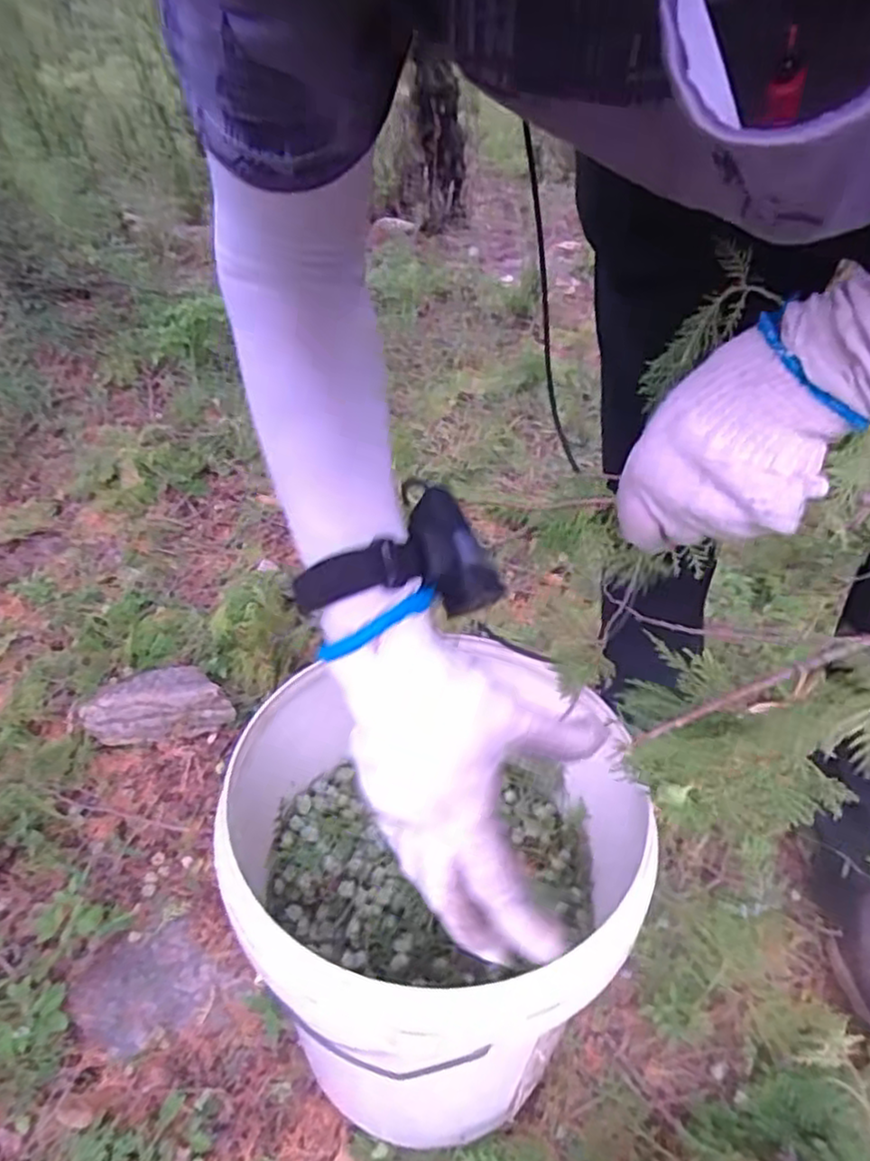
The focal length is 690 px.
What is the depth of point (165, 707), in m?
0.93
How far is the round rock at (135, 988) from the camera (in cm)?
70.4
